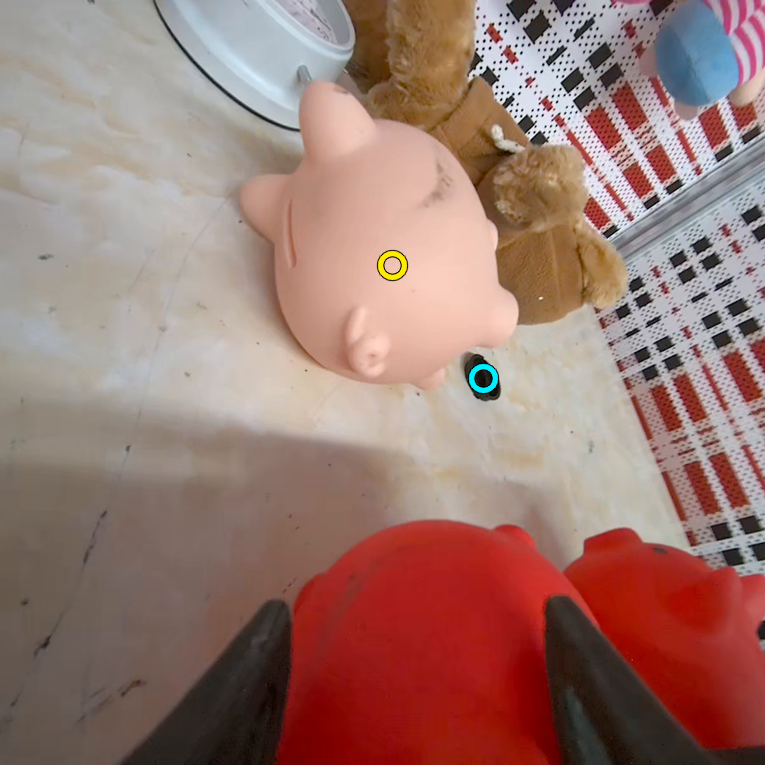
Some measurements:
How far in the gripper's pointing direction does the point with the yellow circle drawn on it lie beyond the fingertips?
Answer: 10.0 cm
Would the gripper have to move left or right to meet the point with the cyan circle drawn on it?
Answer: Right
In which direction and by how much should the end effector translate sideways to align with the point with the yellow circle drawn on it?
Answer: 0.8 cm left
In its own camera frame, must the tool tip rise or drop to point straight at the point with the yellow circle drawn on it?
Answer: Up
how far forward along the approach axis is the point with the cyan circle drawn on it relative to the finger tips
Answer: 23.2 cm
